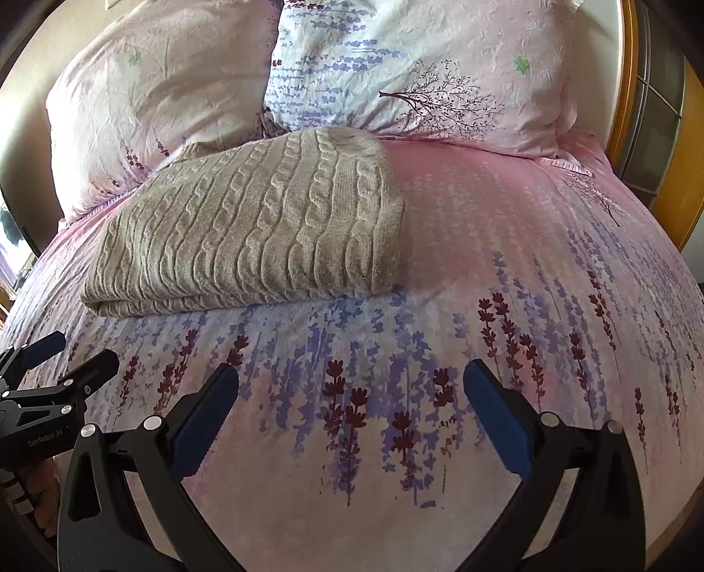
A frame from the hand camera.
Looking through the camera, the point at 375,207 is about 139 millimeters away.
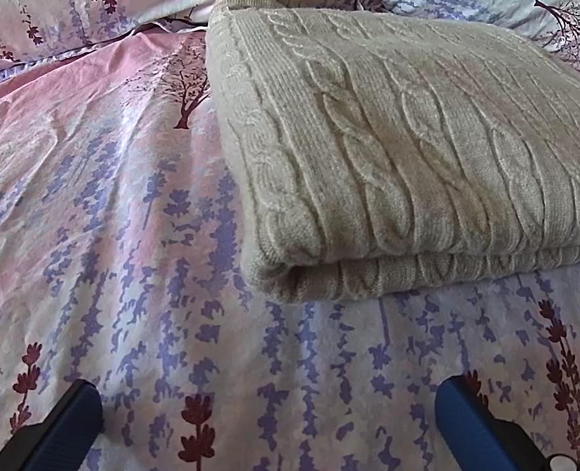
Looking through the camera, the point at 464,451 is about 85 millimeters away.
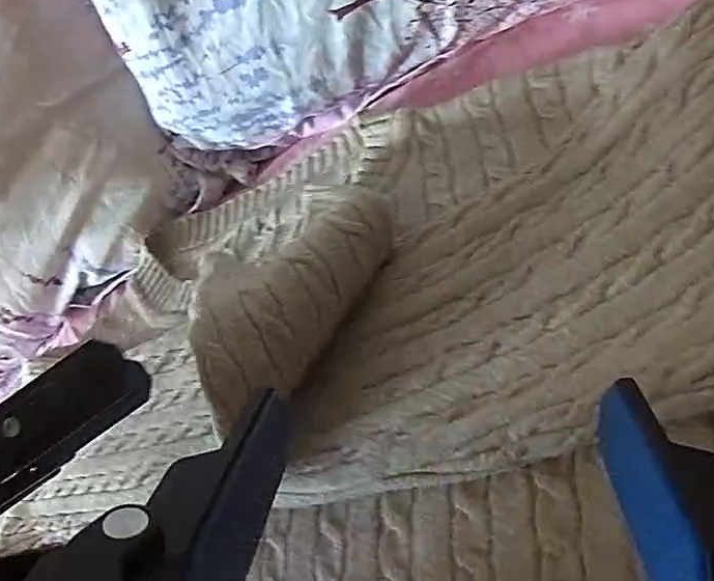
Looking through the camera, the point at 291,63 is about 306 millimeters away.
